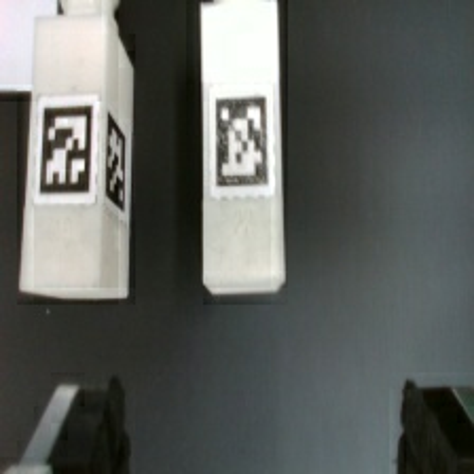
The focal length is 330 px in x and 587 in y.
the square black-and-white tag seen at (68, 128) width - 2 centimeters
